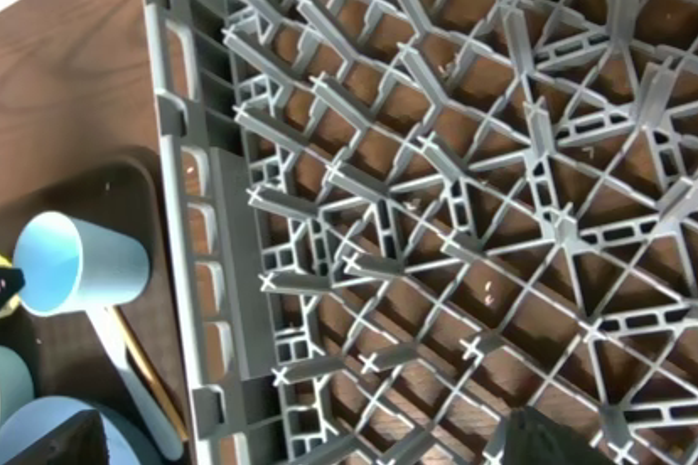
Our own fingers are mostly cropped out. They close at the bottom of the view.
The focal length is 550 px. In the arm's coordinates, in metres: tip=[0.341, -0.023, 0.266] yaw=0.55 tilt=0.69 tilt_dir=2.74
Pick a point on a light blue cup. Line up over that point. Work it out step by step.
Light blue cup: at (85, 263)
Going straight down, the gripper lands at: (504, 357)
Error right in the picture ≈ -0.274 m
Error up in the picture ≈ 0.062 m
Picture right, in the arm's axes = (cos(yaw), sin(yaw)) = (cos(0.55), sin(0.55)) = (0.853, 0.523)
Picture up, in the arm's axes = (-sin(yaw), cos(yaw)) = (-0.523, 0.853)
Move = error right × picture right + error up × picture up = -0.274 × (0.853, 0.523) + 0.062 × (-0.523, 0.853) = (-0.266, -0.090) m
Goal = tip + move = (0.341, -0.023) + (-0.266, -0.090) = (0.075, -0.113) m
Length of the move = √((-0.266)² + (-0.090)²) = 0.281 m
Already lined up (within 0.02 m)? 0.281 ≥ 0.02, so no
